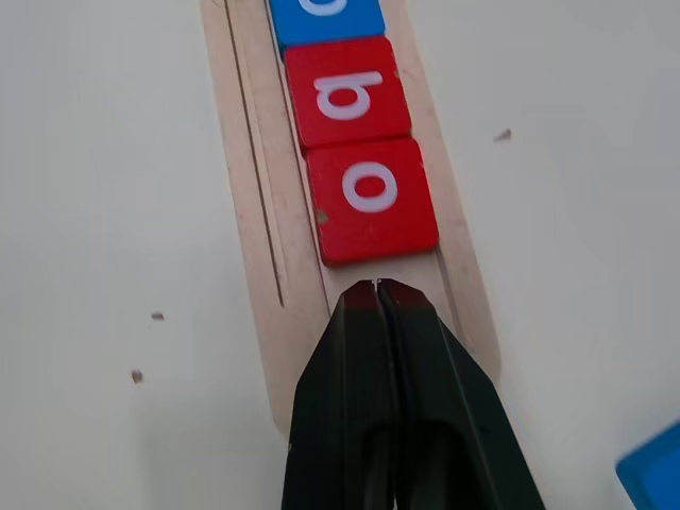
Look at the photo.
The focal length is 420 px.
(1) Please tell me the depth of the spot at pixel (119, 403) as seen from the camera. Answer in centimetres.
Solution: 11.1
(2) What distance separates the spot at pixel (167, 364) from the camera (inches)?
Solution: 4.5
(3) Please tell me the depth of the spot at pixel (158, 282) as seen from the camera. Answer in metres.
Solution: 0.117
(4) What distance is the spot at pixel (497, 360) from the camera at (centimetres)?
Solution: 12.3
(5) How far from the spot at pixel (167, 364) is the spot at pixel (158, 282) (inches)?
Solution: 0.9
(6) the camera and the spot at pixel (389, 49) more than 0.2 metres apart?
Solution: no
